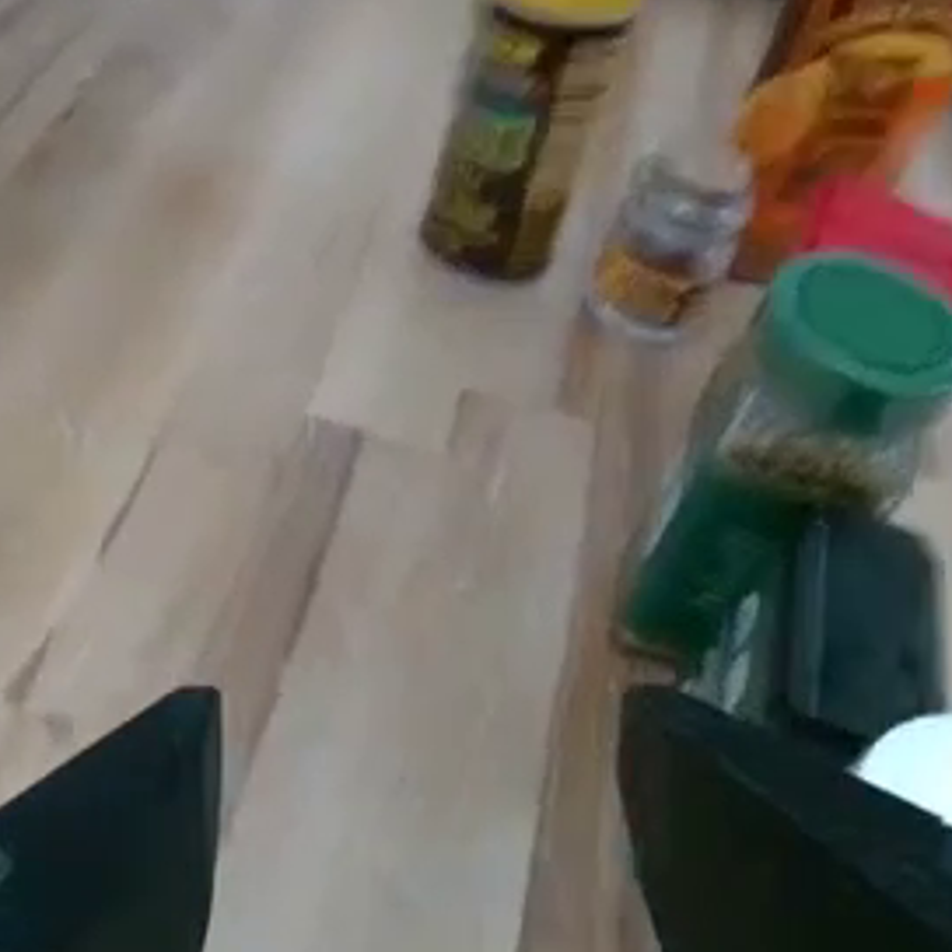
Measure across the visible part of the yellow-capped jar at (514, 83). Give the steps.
Actual size ~ 4.1 cm
Endpoints: (468, 67), (593, 112)
Size in the image = sqrt((593 - 468)**2 + (112 - 67)**2) = 133 px
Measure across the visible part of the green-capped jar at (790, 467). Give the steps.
Actual size ~ 10.8 cm
Endpoints: (680, 664), (901, 271)
Size in the image = sqrt((901 - 680)**2 + (664 - 271)**2) = 451 px
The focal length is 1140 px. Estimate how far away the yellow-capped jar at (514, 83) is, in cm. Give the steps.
Depth = focal length * actual size / size in the image = 1140 * 4.1 / 133 = 35.1 cm
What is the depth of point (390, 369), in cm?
36.5
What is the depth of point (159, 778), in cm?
8.4
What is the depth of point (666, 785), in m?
0.093
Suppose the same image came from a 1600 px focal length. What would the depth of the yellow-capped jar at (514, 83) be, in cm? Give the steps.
Depth = focal length * actual size / size in the image = 1600 * 4.1 / 133 = 49.3 cm
